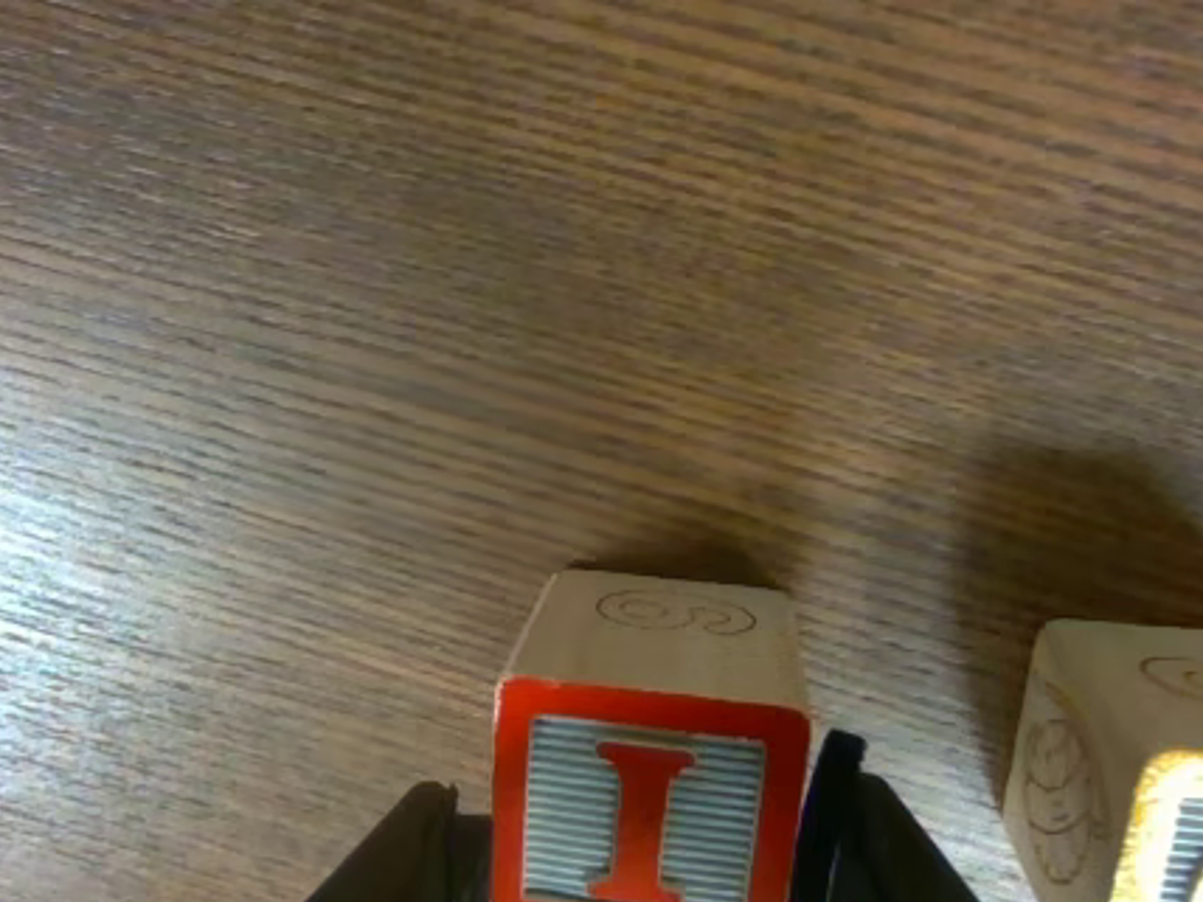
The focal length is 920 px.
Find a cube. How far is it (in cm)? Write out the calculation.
Location: (647, 692)
Opposite edges: (496, 742), (803, 780)
Span in pixels = √((803 − 496)² + (780 − 742)²) = 309 px
Real span ≈ 2.9 cm
Depth = focal length × real span ÷ span in pixels = 920 × 2.9 ÷ 309 = 8.6 cm
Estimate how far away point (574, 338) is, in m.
0.109
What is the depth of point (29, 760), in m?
0.138
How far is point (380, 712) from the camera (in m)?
0.126
